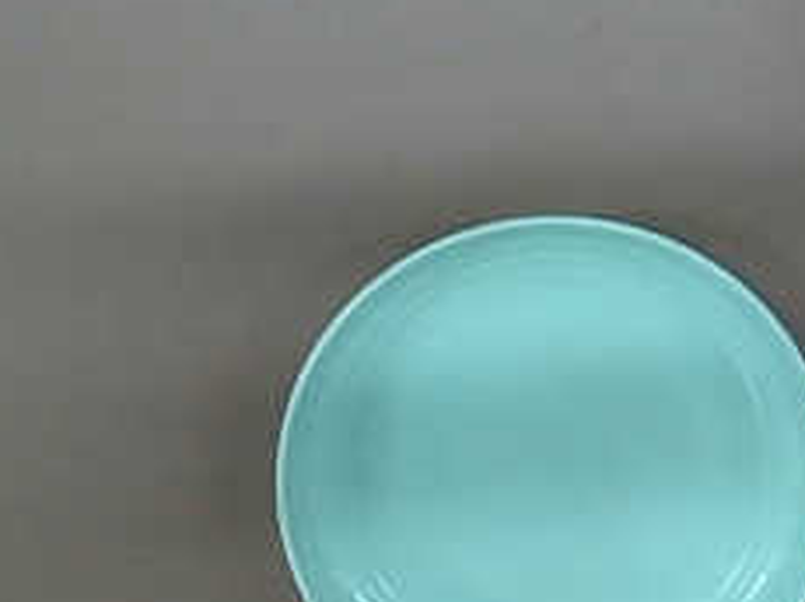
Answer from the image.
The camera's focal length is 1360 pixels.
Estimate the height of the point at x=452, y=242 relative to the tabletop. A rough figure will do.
1 inch

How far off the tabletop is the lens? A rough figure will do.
19 inches

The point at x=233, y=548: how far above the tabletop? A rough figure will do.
0 inches

